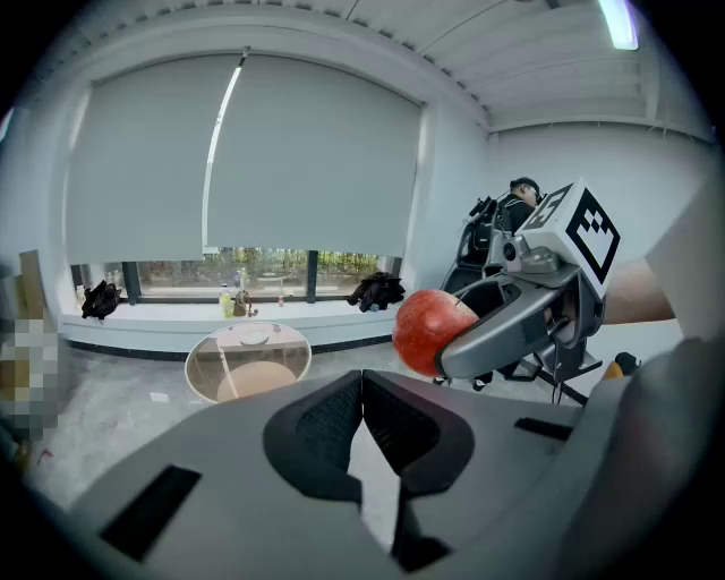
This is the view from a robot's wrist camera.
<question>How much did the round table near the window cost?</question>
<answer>Can't tell from the photo.</answer>
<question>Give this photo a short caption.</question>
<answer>Gripper holding a red apple indoors</answer>
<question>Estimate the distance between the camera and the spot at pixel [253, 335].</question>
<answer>0.9 metres.</answer>
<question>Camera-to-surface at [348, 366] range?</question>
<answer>1.6 metres.</answer>
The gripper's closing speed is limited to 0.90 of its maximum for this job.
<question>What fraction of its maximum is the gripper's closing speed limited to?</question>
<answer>The closing speed is limited to 0.90 of its maximum.</answer>
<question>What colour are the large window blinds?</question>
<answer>Light grey.</answer>
